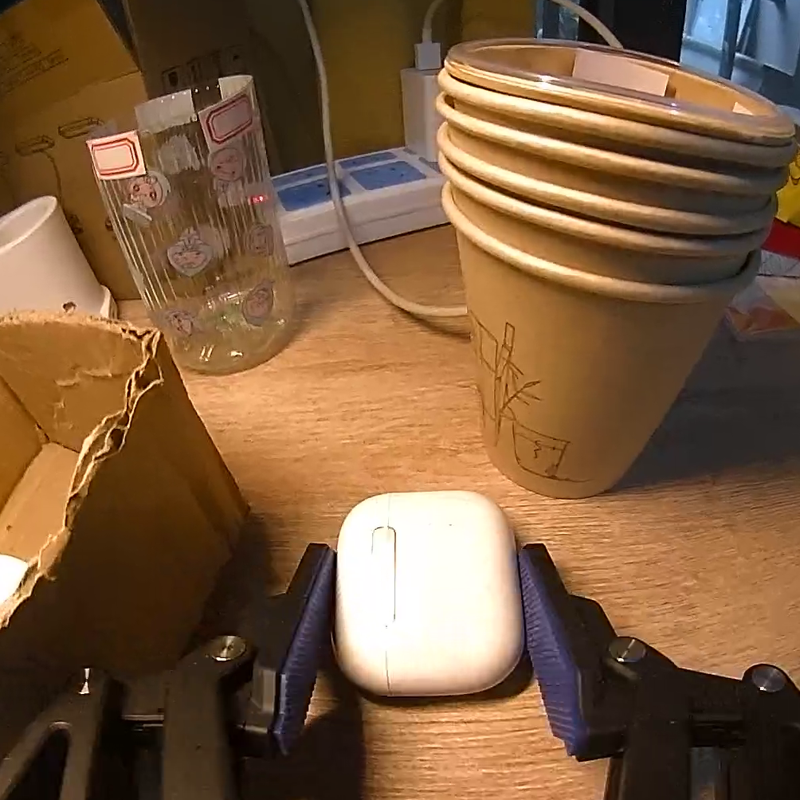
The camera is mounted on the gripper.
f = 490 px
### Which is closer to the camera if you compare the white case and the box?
the white case

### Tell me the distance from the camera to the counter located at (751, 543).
12.5 cm

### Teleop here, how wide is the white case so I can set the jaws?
4.1 cm

